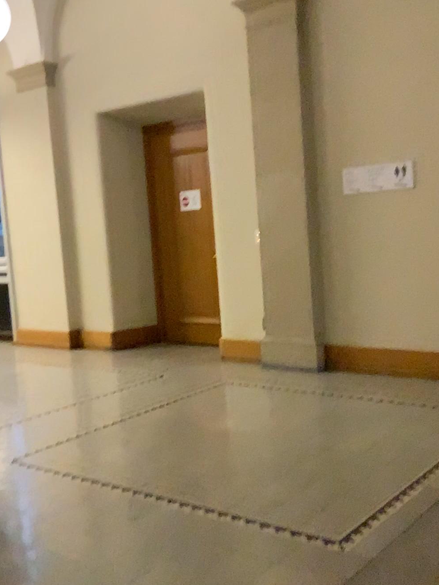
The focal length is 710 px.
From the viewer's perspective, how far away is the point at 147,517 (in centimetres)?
332

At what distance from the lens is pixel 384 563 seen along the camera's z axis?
107 inches

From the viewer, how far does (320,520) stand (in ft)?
10.4

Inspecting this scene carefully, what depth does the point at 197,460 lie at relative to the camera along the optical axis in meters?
4.02

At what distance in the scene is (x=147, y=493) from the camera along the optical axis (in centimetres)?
359

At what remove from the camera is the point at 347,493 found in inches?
136

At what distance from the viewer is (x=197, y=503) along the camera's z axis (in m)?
3.43

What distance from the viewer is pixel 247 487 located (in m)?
3.60

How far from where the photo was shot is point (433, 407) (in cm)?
487
